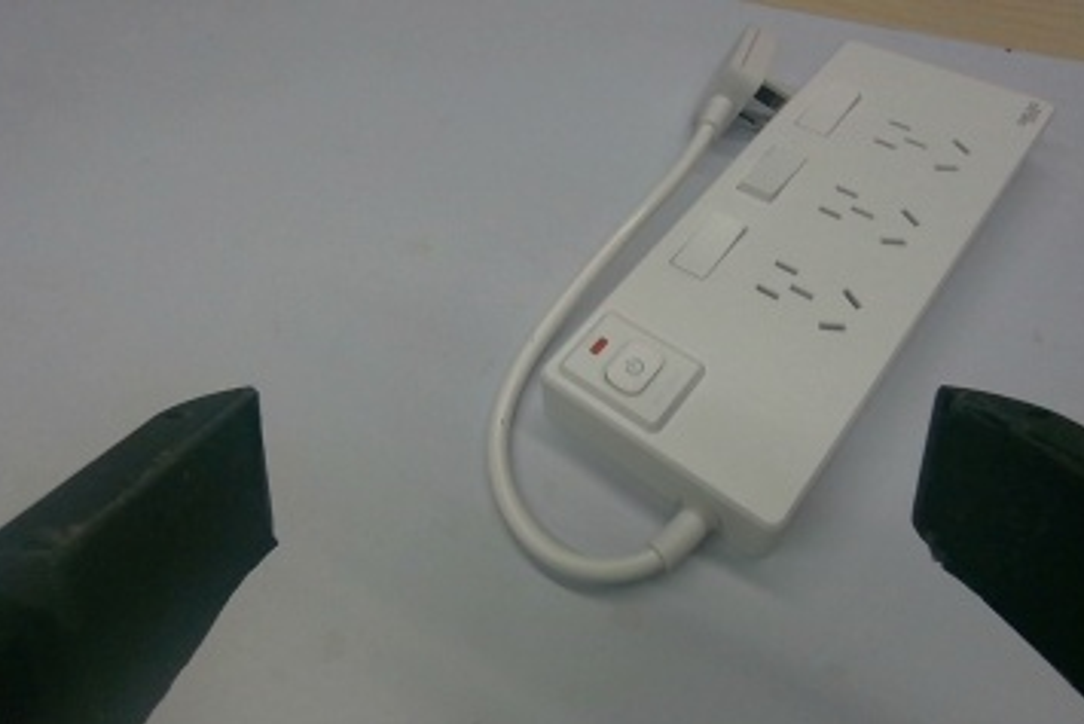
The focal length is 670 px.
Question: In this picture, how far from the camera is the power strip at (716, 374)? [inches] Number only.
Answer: 8

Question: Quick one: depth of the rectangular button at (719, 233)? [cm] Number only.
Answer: 23

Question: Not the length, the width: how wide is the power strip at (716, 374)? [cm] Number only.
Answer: 8

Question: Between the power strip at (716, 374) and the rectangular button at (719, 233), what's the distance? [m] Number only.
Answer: 0.06

